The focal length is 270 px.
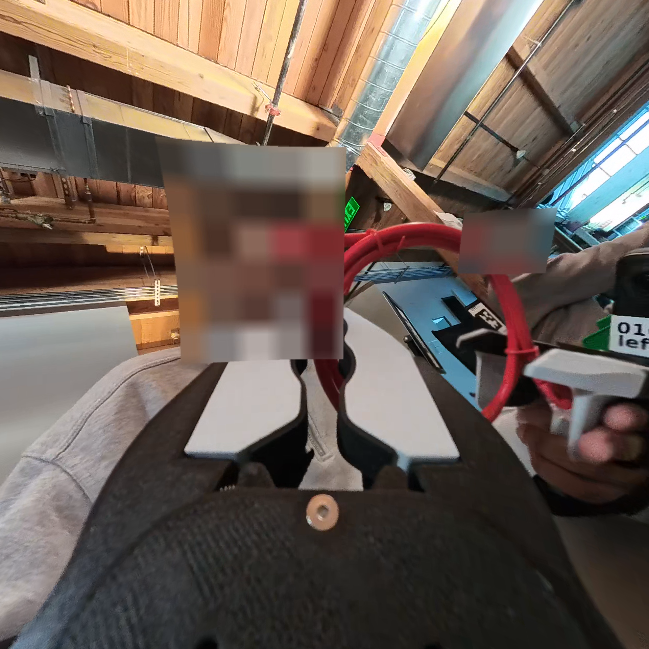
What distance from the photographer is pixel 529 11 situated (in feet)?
5.323

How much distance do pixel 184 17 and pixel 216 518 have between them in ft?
8.784

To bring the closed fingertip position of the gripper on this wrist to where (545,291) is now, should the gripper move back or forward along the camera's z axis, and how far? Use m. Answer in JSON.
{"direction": "forward", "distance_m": 0.516}

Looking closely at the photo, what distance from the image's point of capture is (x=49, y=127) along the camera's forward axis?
1207 millimetres

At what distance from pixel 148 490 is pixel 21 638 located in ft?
0.071

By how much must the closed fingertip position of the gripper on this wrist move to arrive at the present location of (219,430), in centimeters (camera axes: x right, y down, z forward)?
(-2.6, 3.4, -7.6)

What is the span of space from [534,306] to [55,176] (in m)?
3.004

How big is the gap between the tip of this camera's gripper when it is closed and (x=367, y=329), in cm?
4.0

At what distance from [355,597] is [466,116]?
4560 millimetres

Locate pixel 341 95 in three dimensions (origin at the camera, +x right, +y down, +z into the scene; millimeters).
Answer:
(156, -2050, 2434)

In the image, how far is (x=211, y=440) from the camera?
67mm

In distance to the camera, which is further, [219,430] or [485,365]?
[485,365]

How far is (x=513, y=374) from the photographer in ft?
0.482

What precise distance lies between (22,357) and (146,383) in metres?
2.811

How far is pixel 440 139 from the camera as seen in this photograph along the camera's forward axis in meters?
2.097

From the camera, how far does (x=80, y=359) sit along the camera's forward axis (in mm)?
2273

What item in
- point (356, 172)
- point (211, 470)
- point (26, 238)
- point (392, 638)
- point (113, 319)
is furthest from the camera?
point (356, 172)

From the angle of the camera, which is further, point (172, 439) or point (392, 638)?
point (172, 439)

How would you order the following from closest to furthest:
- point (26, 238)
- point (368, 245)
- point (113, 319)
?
point (368, 245) < point (26, 238) < point (113, 319)

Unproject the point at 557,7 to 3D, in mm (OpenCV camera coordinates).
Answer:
(2266, -3086, 2652)

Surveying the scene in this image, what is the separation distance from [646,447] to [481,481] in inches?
7.67

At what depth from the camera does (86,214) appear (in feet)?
6.981

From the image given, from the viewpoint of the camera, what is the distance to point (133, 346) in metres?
2.538

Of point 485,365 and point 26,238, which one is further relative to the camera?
point 26,238

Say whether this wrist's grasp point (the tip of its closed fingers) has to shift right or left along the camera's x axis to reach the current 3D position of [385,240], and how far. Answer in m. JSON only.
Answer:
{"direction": "right", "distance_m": 0.028}

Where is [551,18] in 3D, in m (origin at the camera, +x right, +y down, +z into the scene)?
(2.260, -3.052, 2.712)

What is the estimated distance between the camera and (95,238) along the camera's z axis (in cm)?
215.1
